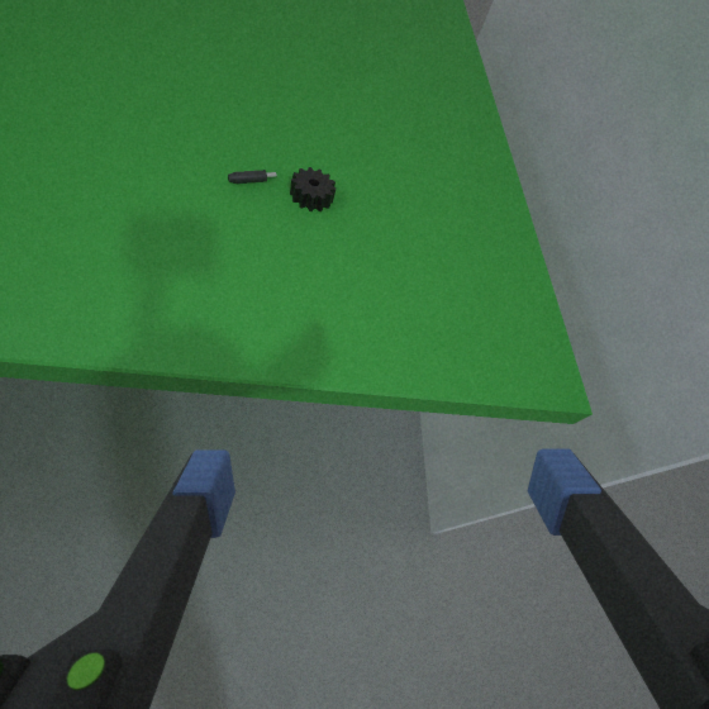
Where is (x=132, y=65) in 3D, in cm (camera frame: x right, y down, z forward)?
(-24.2, -31.6, 44.9)

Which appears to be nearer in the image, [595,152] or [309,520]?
[595,152]

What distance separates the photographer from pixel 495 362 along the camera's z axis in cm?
36.7

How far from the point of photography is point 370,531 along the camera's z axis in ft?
3.499

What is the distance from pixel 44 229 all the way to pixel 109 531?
2.779 ft

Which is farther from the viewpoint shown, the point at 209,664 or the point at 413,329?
the point at 209,664

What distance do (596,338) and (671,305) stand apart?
119 mm

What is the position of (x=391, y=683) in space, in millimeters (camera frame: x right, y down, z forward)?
(84, 736, 921)

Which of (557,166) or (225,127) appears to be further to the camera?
(557,166)

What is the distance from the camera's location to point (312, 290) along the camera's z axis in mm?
358

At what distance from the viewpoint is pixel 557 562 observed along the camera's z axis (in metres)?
1.142

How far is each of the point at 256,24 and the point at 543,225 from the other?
22.41 inches

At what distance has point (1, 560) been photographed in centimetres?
86.5

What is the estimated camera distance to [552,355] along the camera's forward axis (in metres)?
0.388

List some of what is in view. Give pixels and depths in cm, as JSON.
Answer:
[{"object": "plug", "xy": [251, 176], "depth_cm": 39.6}, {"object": "gear", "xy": [312, 189], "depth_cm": 39.5}]

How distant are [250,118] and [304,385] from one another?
32.5cm

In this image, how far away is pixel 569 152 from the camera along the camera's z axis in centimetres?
72.2

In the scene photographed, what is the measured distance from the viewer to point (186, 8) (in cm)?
53.0
